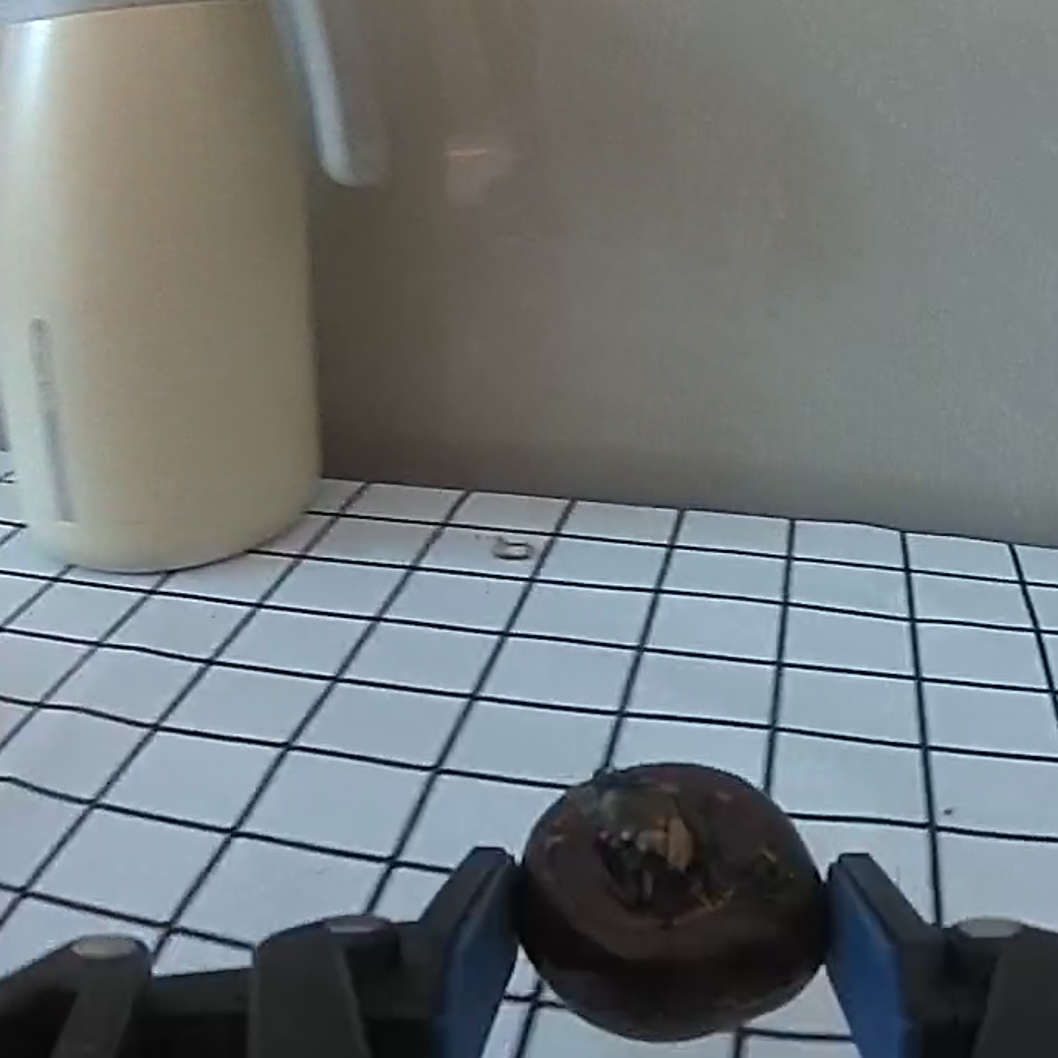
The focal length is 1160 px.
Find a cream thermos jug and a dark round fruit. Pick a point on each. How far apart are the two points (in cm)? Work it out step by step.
Cream thermos jug: pixel (146, 143), depth ≈ 35.1 cm
Dark round fruit: pixel (671, 891), depth ≈ 13.2 cm
Difference across the image ≈ 26.8 cm
Depth difference = 35.1 - 13.2 = 21.9 cm
Distance = √(difference across the image² + depth difference²) = √(26.8² + 21.9²) = 34.6 cm
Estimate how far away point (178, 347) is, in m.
0.386
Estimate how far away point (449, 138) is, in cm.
46.0
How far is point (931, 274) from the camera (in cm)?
46.2
